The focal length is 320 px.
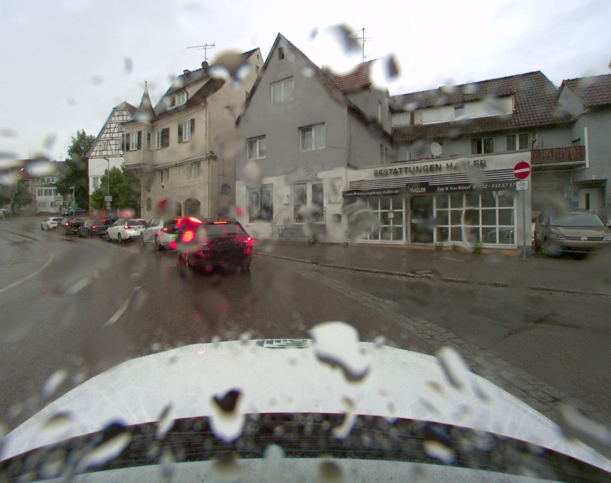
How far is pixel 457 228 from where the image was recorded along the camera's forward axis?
13832 mm

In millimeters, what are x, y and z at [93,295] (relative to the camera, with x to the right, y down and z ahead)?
(-4362, 1098, 6289)

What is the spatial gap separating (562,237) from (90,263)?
16584 mm

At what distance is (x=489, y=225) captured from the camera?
12.6 meters

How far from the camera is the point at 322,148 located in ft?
54.6

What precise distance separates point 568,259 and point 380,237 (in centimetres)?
630

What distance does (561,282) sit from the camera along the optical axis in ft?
26.0

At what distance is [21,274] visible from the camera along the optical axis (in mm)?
8709

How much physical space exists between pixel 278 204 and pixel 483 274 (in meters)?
11.7

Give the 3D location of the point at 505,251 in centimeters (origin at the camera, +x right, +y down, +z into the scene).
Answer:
(716, 32, 1239)

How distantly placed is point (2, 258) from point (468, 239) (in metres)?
18.8

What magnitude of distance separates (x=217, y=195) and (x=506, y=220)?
16593 mm

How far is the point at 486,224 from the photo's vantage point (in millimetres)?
12673

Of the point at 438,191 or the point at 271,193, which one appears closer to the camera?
the point at 438,191

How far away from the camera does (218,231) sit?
8133 mm

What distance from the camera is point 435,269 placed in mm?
8954

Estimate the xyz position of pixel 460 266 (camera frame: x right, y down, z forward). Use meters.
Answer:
(4.26, 0.65, 9.48)

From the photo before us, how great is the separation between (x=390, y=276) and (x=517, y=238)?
668 cm

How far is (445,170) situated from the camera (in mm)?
13662

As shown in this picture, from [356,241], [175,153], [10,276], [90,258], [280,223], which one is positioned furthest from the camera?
[175,153]

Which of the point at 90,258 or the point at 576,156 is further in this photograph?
the point at 576,156

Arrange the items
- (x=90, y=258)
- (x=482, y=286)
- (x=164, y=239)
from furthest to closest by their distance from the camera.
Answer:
(x=164, y=239) → (x=90, y=258) → (x=482, y=286)

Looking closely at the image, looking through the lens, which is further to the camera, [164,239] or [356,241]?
[356,241]
